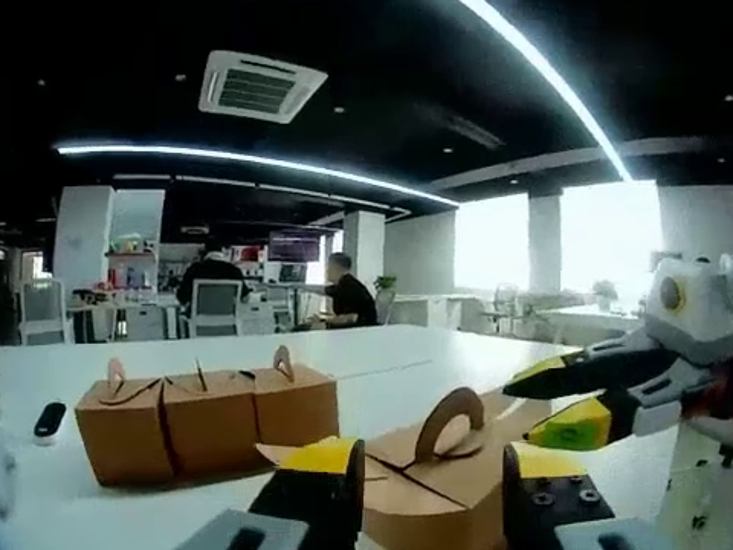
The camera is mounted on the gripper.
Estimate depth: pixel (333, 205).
Around 6.01 metres.
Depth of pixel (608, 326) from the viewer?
Around 1.65 metres.
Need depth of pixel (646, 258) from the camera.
Around 2.93 metres.
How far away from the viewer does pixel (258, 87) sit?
Around 2.15 metres.
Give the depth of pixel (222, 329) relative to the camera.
Around 2.53 metres.
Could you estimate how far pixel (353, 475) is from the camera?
Around 0.09 metres.
